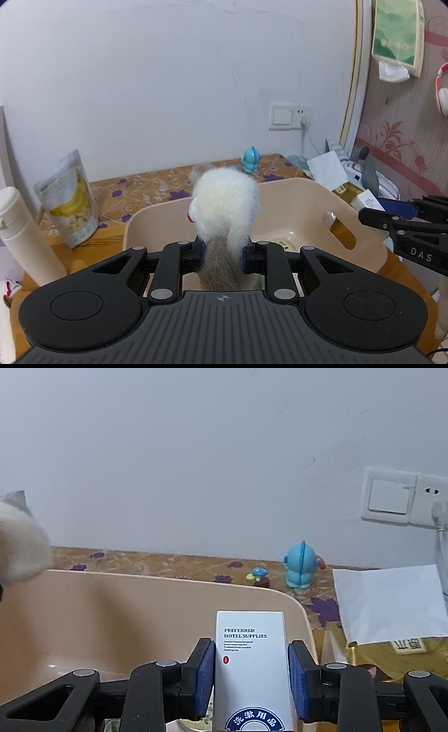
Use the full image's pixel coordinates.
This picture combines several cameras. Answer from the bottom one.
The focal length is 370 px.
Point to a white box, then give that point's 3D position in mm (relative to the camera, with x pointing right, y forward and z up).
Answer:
[253, 671], at (10, 129, -43)

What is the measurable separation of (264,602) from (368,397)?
1.315 ft

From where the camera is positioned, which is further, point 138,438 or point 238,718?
point 138,438

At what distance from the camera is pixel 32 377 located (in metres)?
0.579

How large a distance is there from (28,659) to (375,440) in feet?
1.896

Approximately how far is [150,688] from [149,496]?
0.585 meters

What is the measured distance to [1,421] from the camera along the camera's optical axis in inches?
24.34

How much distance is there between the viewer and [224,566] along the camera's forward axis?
2.080ft

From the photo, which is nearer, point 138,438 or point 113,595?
point 113,595

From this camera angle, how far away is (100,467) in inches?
25.01

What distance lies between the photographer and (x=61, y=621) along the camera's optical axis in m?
0.367

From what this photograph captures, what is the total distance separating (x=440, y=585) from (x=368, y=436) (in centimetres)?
29.7

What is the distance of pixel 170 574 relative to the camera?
60.6 cm

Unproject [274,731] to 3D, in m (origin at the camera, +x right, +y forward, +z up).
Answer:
(0.016, 0.113, -0.059)

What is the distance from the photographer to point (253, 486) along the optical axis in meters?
0.616

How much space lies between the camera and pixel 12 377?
58.2 centimetres

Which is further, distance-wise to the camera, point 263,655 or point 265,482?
point 265,482

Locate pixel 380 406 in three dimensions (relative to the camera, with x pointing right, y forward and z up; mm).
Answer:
(244, 536, 230)
